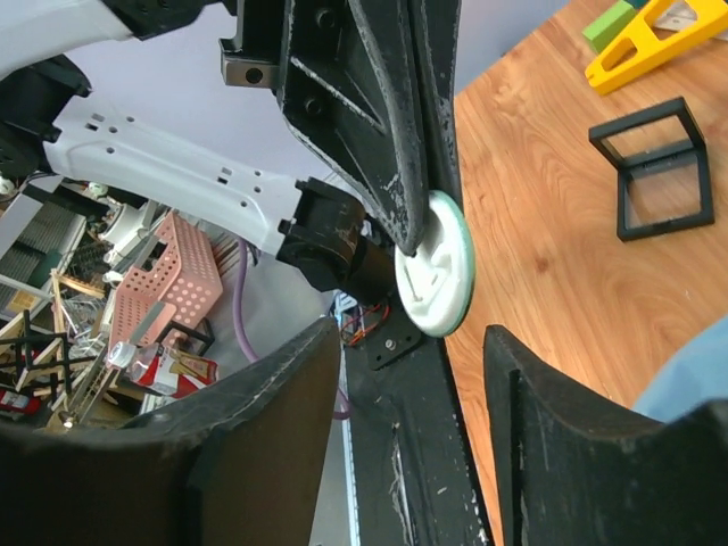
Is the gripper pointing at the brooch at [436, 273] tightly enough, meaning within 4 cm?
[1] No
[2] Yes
[2]
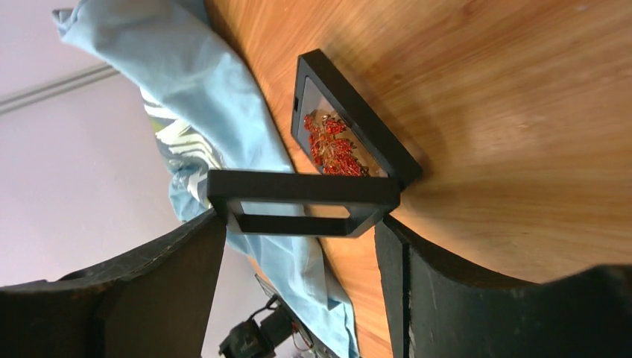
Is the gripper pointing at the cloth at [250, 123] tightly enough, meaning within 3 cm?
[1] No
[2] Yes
[1]
